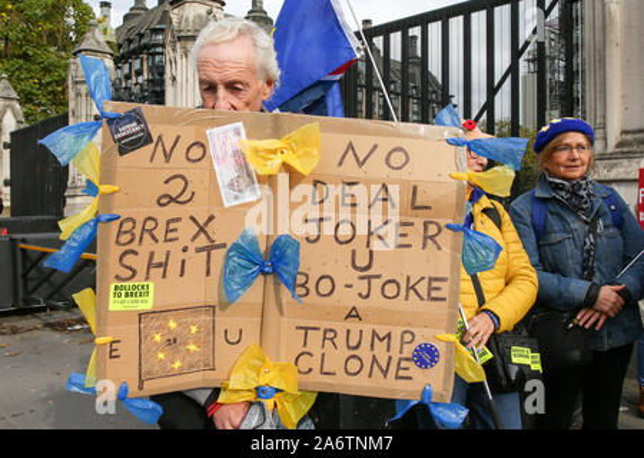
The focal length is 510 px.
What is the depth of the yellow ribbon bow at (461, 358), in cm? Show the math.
Edge pixels: (439, 334), (479, 382)
Physical size ≈ 18.7 cm
Apparent size = √((479 - 439)² + (382 - 334)²) = 62 px
Distance from the camera = focal length × physical size / apparent size = 510 × 18.7 / 62 = 153.8 cm
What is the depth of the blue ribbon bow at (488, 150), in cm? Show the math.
Edge pixels: (446, 141), (528, 141)
Physical size ≈ 23.8 cm
Apparent size = 528 - 446 = 82 px
Distance from the camera = focal length × physical size / apparent size = 510 × 23.8 / 82 = 148.0 cm
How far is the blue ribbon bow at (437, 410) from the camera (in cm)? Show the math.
Edge pixels: (395, 402), (468, 411)
Physical size ≈ 21.6 cm
Apparent size = √((468 - 395)² + (411 - 402)²) = 74 px
Distance from the camera = focal length × physical size / apparent size = 510 × 21.6 / 74 = 148.9 cm
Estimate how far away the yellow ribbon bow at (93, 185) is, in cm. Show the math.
Edge pixels: (94, 142), (63, 240)
Physical size ≈ 29.2 cm
Apparent size = √((94 - 63)² + (240 - 142)²) = 103 px
Distance from the camera = focal length × physical size / apparent size = 510 × 29.2 / 103 = 144.6 cm
